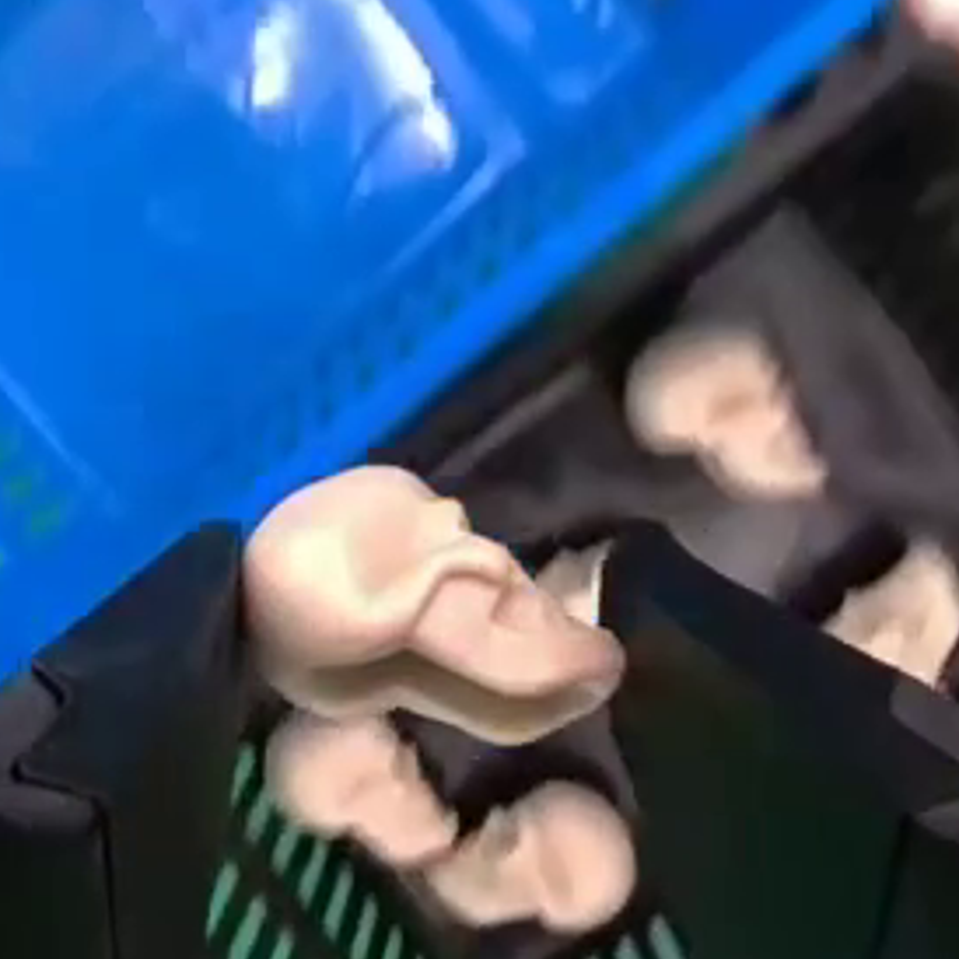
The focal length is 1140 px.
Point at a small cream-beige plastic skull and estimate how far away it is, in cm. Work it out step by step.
Pixel: (400, 610)
Endpoints: (272, 517), (531, 736)
Size in pixels = √((531 - 272)² + (736 - 517)²) = 339 px
True size ≈ 3.0 cm
Depth = focal length × true size / size in pixels = 1140 × 3.0 / 339 = 10.1 cm
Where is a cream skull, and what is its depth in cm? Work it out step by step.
Pixel: (705, 393)
Endpoints: (637, 357), (814, 449)
Size in pixels = √((814 - 637)² + (449 - 357)²) = 199 px
True size ≈ 3.3 cm
Depth = focal length × true size / size in pixels = 1140 × 3.3 / 199 = 18.9 cm
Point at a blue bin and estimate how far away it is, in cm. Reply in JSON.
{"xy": [82, 92], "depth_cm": 18.9}
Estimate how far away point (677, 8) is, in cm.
17.1
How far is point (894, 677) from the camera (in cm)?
7.3
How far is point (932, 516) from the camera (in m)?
0.187
